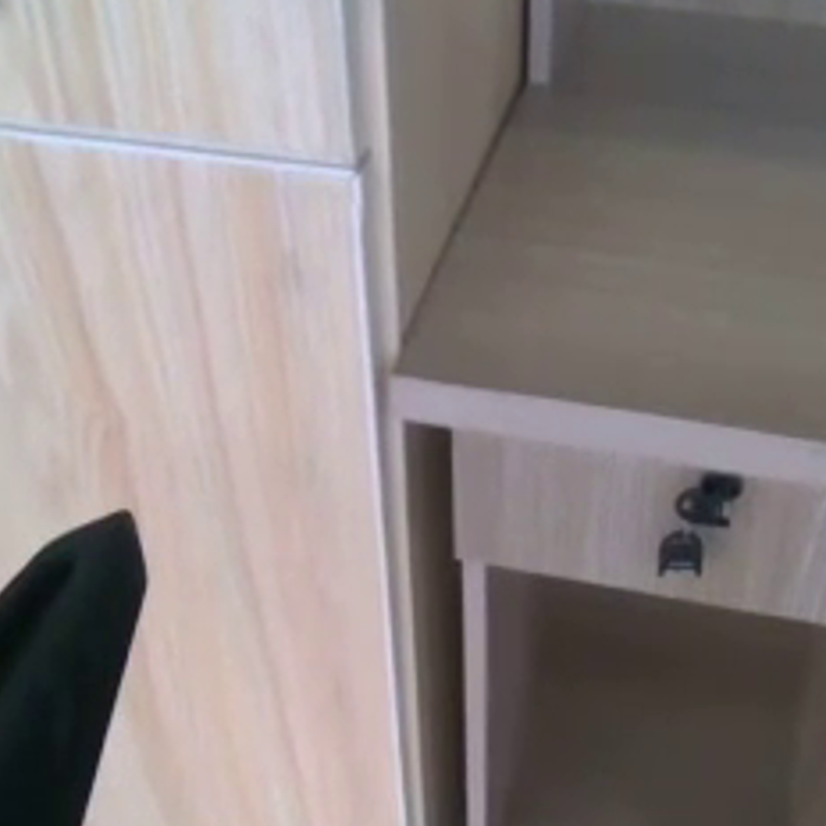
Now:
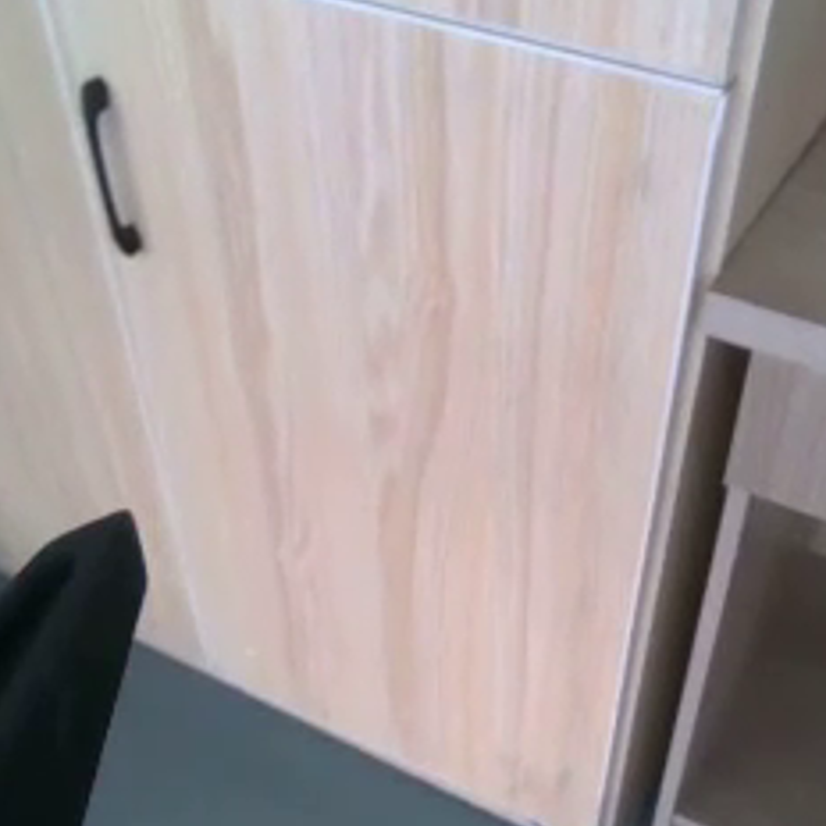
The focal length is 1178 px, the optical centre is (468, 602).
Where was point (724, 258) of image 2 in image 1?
[401, 335]
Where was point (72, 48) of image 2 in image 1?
out of view
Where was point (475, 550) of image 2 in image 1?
[214, 665]
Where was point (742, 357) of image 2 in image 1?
[443, 436]
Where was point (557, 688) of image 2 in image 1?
[336, 784]
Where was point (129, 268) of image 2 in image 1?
out of view
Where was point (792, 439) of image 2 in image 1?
[513, 508]
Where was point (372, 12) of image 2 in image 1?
out of view
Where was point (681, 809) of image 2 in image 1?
out of view
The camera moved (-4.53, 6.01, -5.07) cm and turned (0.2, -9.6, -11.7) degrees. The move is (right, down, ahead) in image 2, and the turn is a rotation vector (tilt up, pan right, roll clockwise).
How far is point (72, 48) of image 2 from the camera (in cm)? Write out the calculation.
In image 1: out of view, so can't triangulate
Depth ≈ 69.9 cm
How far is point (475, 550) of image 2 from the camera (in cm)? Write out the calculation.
In image 1: (214, 665)
Lens distortion: small
Without the rotation = (214, 665) rotated by (-0.2, 9.6, 11.7) degrees = (406, 636)
Parallax in y = 636 − 550 = 86 px
Pixels from centre = 636 − 602 = 34 px
Depth = (focal length × move down − pixels from centre × move ahead) / parallax = (1178 × 6.01 − 34 × (-5.07)) / 86 = (7079.78 − (-172.38)) / 86 = 7252.16 / 86 = 84.3 cm
